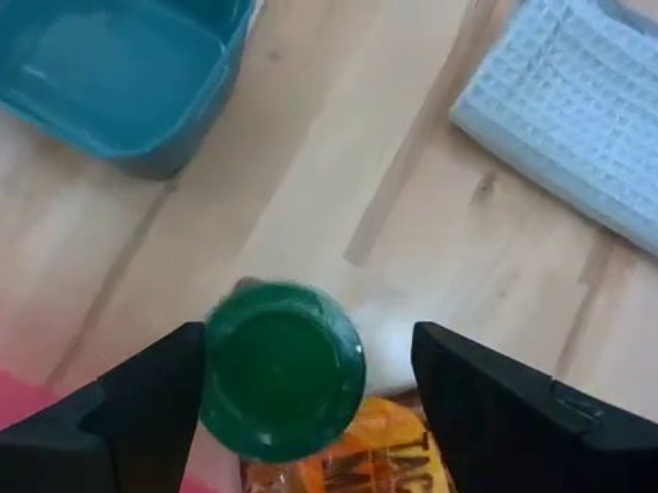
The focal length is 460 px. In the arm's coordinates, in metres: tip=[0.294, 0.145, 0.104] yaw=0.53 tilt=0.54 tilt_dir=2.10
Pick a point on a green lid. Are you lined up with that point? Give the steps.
Green lid: pixel (282, 372)
Where the gripper would land: (310, 340)
Offset right in the picture ≈ -0.007 m
Offset up in the picture ≈ -0.008 m
Picture right, in the arm's axes = (cos(yaw), sin(yaw)) = (cos(0.53), sin(0.53)) = (0.863, 0.506)
Picture up, in the arm's axes = (-sin(yaw), cos(yaw)) = (-0.506, 0.863)
Move = offset right · picture right + offset up · picture up = -0.007 · (0.863, 0.506) + (-0.008) · (-0.506, 0.863) = (-0.002, -0.010) m
Goal = tip + move = (0.294, 0.145) + (-0.002, -0.010) = (0.292, 0.135) m
Length of the move = √((-0.002)² + (-0.010)²) = 0.010 m
Lined up (within 0.02 m)? 0.010 < 0.02, so yes
